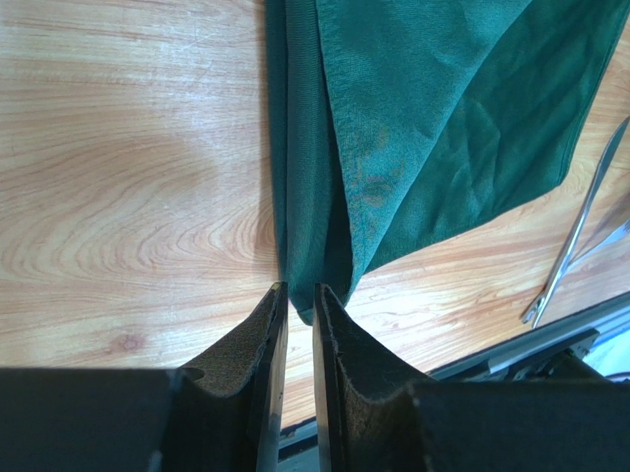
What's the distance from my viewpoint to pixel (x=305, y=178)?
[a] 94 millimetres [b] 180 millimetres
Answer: [b] 180 millimetres
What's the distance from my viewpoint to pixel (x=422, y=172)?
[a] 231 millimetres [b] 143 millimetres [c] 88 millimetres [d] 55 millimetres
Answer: [a] 231 millimetres
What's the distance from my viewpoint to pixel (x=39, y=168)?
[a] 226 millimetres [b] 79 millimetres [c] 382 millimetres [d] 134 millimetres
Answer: [d] 134 millimetres
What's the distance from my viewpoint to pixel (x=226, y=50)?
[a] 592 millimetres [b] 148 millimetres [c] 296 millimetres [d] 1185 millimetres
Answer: [b] 148 millimetres
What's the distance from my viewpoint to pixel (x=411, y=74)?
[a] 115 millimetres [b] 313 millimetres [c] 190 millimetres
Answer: [c] 190 millimetres
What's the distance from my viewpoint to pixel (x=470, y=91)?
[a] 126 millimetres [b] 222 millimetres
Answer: [b] 222 millimetres
